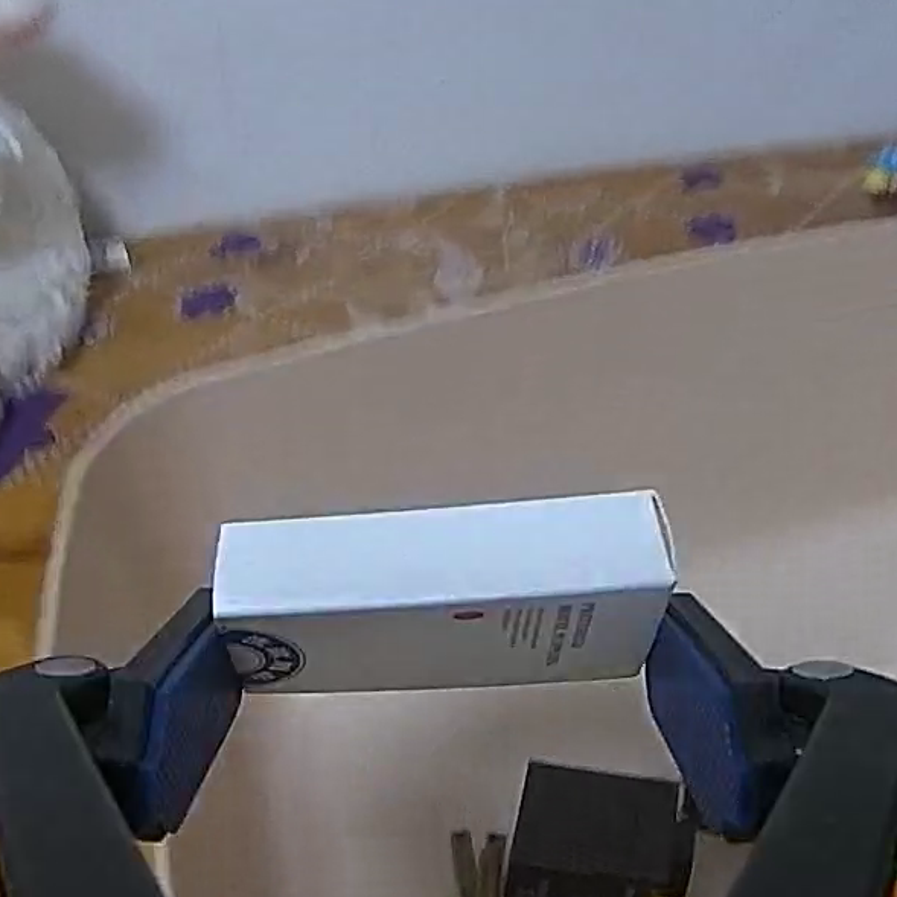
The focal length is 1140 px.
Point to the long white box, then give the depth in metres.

[437, 606], 0.133 m

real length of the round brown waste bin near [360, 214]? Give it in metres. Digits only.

no round brown waste bin in this image

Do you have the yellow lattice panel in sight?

no

